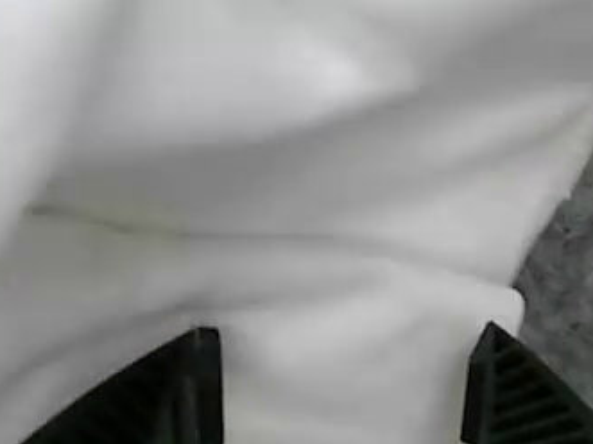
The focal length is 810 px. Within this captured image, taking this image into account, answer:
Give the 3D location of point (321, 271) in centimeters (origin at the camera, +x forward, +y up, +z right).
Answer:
(15.8, -1.0, 0.5)

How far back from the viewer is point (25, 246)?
0.146 meters

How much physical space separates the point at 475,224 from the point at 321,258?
3.2 cm

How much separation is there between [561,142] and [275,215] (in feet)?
0.193

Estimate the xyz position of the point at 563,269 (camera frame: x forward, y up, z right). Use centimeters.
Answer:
(16.1, -0.9, 5.2)

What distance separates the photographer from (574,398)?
0.135 meters

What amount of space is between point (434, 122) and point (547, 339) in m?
0.049

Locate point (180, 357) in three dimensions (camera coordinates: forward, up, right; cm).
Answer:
(14.7, -2.4, -2.1)

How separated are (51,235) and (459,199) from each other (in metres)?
0.079

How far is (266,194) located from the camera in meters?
0.152

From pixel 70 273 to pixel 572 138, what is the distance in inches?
3.98

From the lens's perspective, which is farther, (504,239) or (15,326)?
(504,239)

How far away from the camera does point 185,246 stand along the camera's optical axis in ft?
0.509

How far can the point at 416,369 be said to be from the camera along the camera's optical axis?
163 millimetres

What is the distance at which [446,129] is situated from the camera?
15.3 centimetres

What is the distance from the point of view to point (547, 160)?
0.544 feet

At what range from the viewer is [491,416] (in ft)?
0.438

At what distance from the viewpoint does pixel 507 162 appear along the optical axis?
16.2 centimetres
